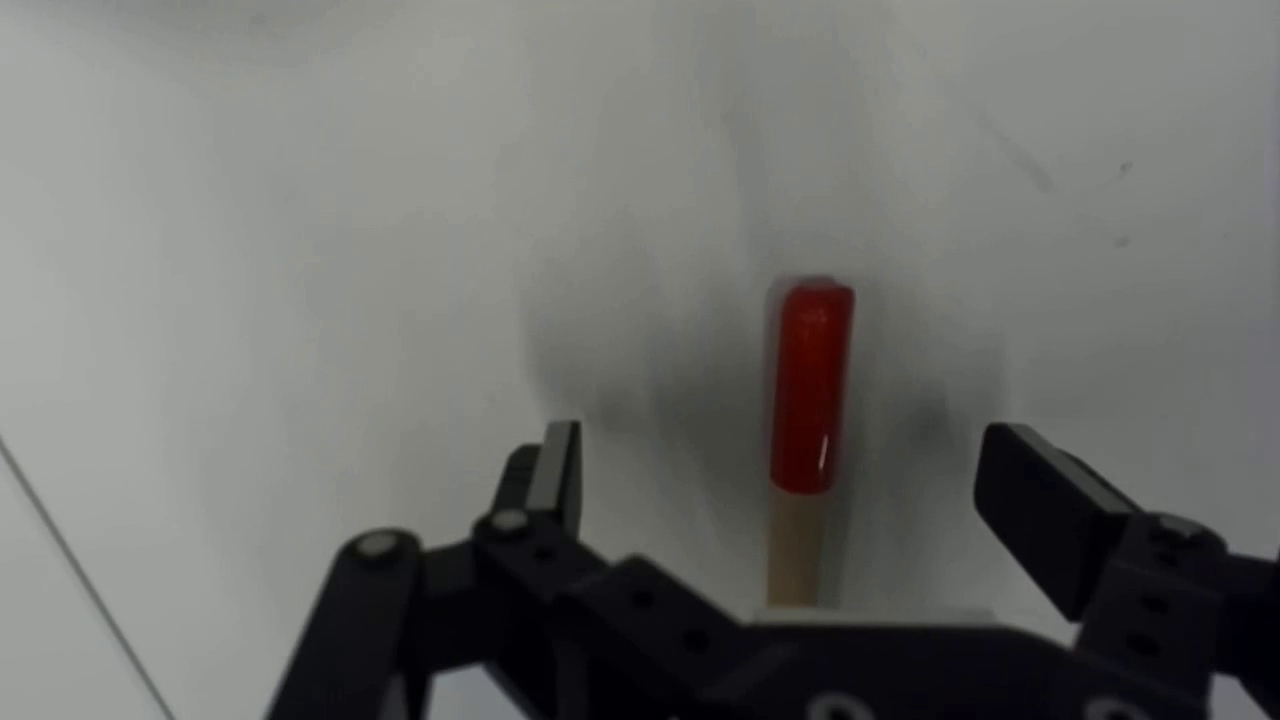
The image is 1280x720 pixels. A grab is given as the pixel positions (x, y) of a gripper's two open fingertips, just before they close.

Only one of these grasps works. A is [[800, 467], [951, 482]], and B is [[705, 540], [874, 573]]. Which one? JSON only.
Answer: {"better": "B", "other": "finger_hits_object"}

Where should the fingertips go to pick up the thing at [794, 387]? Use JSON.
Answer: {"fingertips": [[719, 447], [872, 453]]}

